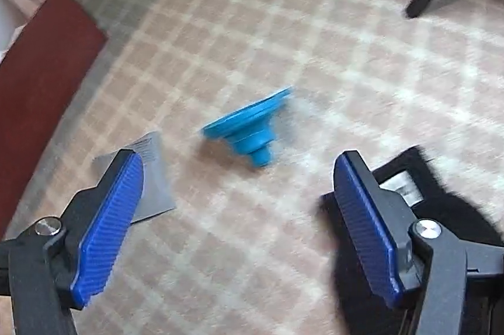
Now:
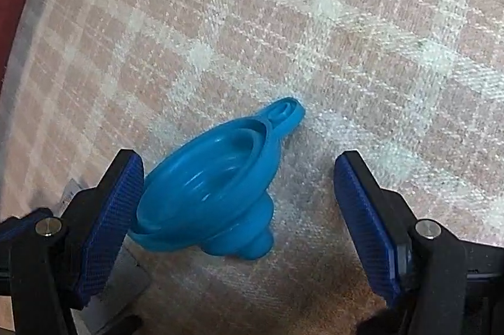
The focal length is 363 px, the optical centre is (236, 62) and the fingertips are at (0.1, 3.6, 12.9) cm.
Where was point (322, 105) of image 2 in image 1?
[297, 96]
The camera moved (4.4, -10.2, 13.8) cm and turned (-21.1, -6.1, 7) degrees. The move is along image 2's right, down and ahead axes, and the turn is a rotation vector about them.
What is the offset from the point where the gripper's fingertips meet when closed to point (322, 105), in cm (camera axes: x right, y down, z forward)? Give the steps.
Same point in image 1: (297, 96)
Lens distortion: small
Without the rotation = (297, 96) rotated by (21.1, 6.1, -7) degrees = (337, -52)
Disparity in y = -52 - 105 = -157 px
Pixels from centre = -52 - 62 = -114 px
Depth = (focal length * move down - pixels from centre * move ahead) / disparity = (363 * (-10.2) - (-114) * 13.8) / (-157) = (-3702.6 - (-1573.2)) / (-157) = -2129.4 / (-157) = 13.6 cm
Right of the camera = (x - centre x) * depth / focal length = (322 - 236) * 13.6 / 363 = 3.2 cm
Down from the camera = (y - centre y) * depth / focal length = (105 - 62) * 13.6 / 363 = 1.6 cm
Offset = (right, down, depth) - fingertips = (3.2, 1.6, 13.6) - (0.1, 3.6, 12.9) = (3.1, -2.0, 0.7) cm
Would closing now pinch that exact spot? maybe
